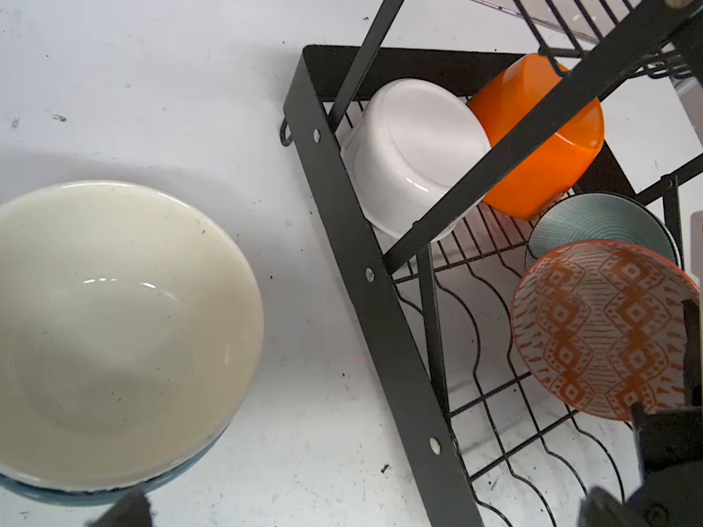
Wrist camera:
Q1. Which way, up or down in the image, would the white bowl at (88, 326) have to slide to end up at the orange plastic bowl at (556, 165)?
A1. up

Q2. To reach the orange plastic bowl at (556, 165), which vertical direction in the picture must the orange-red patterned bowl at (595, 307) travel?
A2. up

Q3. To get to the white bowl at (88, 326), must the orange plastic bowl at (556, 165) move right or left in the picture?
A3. left

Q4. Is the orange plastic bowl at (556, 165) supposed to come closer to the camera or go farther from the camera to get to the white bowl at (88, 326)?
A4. closer

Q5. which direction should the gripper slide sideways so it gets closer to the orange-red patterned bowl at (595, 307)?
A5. right

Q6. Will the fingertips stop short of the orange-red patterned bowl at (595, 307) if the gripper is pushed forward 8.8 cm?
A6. yes

